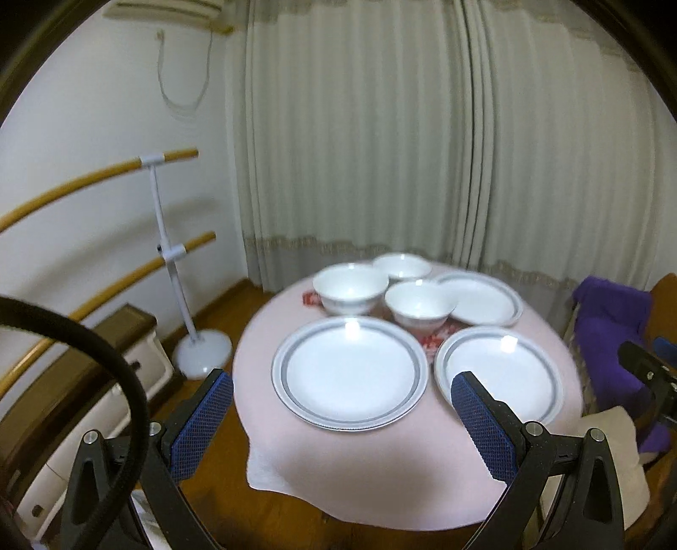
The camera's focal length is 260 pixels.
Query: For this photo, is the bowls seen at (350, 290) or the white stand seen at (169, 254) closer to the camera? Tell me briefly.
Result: That would be the bowls.
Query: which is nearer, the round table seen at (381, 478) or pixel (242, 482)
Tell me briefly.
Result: I'd say the round table seen at (381, 478).
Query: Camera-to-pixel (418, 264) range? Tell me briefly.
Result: Pixel (418, 264) sits about 0.582 m away.
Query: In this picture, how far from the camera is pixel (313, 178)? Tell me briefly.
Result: Roughly 1.485 m.
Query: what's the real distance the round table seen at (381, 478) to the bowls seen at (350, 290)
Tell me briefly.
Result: I get 0.359 m.
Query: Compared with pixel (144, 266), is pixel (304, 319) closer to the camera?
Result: yes
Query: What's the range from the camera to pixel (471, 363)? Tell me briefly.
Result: About 0.372 m from the camera.
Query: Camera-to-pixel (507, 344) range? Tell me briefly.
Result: Looks like 0.386 m.
